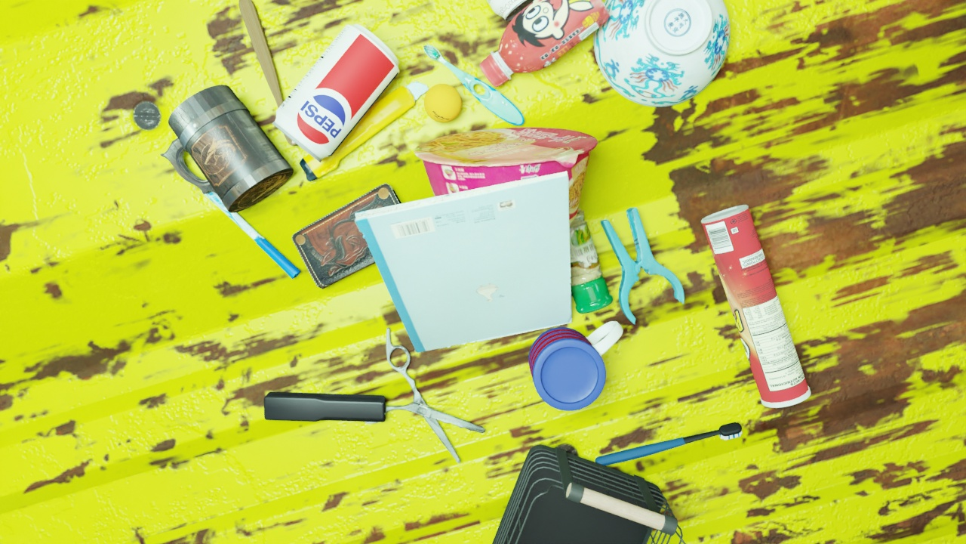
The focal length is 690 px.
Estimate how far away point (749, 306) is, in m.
0.722
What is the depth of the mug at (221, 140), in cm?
73.0
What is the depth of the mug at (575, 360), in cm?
74.2
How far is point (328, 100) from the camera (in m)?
0.680
